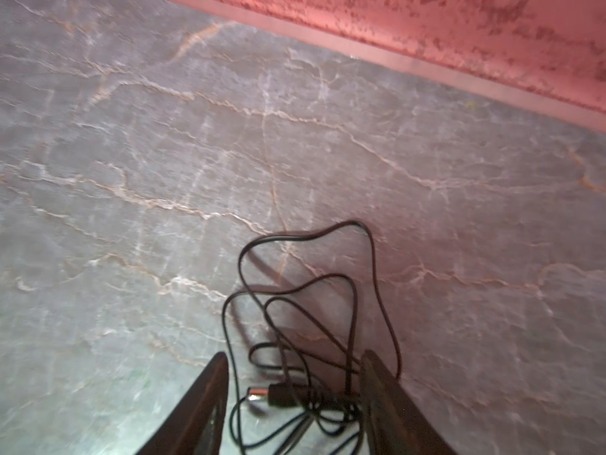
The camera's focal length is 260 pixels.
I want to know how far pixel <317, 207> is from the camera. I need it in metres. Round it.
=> 0.14 metres
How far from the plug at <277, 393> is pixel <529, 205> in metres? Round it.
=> 0.16 metres
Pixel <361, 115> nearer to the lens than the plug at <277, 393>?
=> no
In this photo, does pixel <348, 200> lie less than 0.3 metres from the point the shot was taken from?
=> yes
